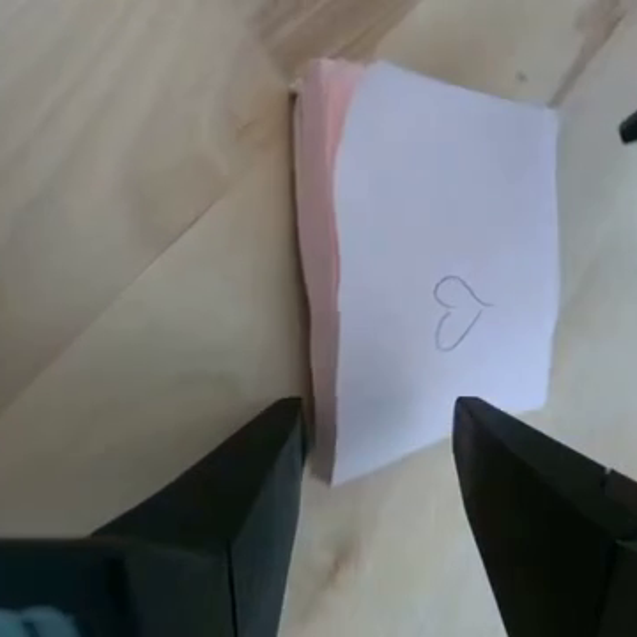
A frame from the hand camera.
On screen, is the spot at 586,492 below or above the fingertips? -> Below
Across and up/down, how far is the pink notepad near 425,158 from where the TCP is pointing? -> Right: 11 mm; up: 46 mm
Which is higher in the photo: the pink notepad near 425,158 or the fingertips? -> The pink notepad near 425,158
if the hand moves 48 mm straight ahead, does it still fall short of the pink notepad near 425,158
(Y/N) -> N
